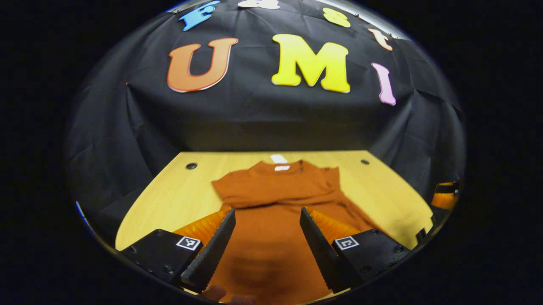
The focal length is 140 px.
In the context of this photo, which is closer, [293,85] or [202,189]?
[202,189]

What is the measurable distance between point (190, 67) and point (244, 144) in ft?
1.55

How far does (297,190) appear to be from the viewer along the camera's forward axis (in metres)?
0.37

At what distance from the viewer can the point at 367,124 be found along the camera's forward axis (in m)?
0.57

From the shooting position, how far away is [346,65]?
406 millimetres

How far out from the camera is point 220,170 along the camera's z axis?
1.597 ft

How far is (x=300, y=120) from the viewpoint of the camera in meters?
0.54

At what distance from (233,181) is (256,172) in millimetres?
94

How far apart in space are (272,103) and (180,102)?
1.256 ft

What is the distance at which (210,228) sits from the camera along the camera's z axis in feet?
0.29

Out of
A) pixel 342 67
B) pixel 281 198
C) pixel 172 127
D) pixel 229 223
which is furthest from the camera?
pixel 172 127

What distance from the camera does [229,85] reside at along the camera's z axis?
442mm

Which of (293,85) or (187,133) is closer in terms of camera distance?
(293,85)

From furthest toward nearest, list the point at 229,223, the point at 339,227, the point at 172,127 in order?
the point at 172,127, the point at 229,223, the point at 339,227

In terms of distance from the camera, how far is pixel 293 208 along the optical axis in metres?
0.32

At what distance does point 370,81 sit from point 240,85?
0.63 meters

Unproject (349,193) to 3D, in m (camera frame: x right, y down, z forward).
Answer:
(0.258, 0.142, 0.372)

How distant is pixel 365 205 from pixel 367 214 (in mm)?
48

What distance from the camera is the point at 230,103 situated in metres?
0.48

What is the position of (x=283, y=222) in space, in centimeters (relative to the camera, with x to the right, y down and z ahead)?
(3.0, 17.5, 27.6)

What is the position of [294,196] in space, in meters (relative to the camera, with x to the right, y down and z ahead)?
(0.065, 0.126, 0.345)

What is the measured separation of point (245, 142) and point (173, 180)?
35.2cm
